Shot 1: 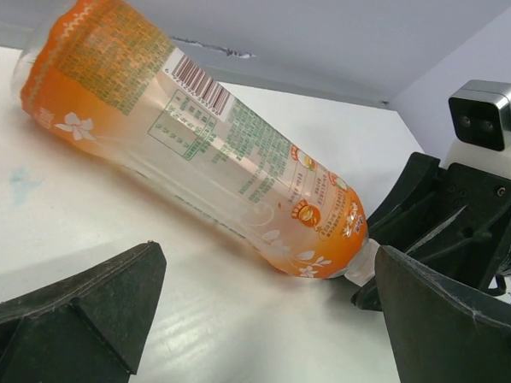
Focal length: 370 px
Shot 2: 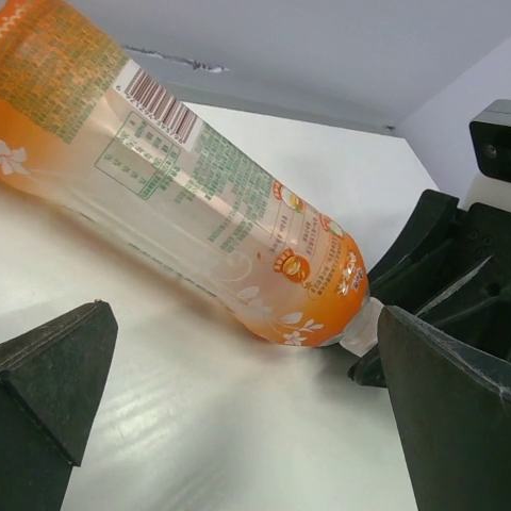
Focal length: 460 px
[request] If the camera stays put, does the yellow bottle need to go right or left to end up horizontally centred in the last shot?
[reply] right
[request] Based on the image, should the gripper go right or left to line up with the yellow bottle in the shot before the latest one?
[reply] left
